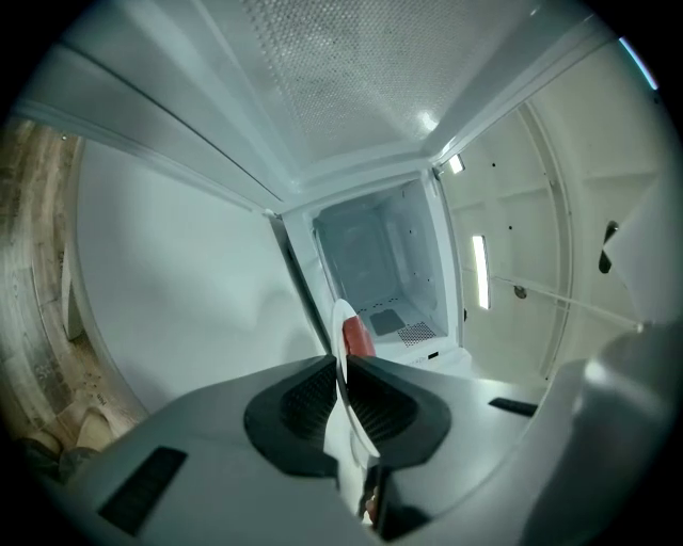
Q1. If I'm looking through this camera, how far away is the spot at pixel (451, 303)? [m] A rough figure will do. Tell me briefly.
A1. Around 0.24 m.

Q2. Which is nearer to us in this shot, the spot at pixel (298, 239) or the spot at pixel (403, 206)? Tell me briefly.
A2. The nearer one is the spot at pixel (298, 239).

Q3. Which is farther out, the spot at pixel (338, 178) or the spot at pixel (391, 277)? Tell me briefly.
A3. The spot at pixel (391, 277) is further away.

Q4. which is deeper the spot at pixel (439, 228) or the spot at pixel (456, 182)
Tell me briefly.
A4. It's the spot at pixel (456, 182).

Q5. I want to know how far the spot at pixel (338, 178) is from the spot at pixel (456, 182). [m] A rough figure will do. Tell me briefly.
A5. Around 3.96 m.

